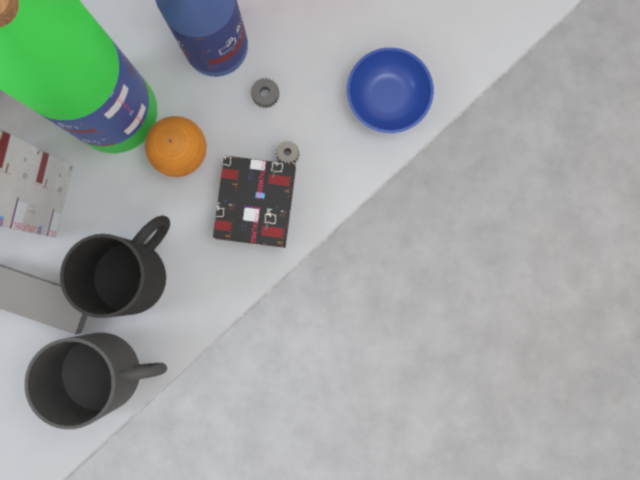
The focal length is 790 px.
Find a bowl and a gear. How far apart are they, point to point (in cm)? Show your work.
Bowl: at (390, 90), depth ~ 80.1 cm
Gear: at (265, 86), depth ~ 79.2 cm
Gap across the image ~ 12.6 cm
Depth gap = 80.1 - 79.2 = 0.9 cm
Straight-line distance = sqrt(gap across the image**2 + depth gap**2) = sqrt(12.6**2 + 0.9**2) = 12.6 cm
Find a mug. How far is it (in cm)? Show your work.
Position in the image: (84, 379)
Opposite edges: (30, 407), (130, 347)
Span in the image = sqrt((130 - 30)**2 + (407 - 347)**2) = 117 px
Actual span ~ 11.2 cm
Distance from the camera = focal length * actual span / span in the image = 790 * 11.2 / 117 = 75.6 cm
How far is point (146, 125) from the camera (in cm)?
77.6
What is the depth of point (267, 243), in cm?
76.6
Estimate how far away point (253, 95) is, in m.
0.791
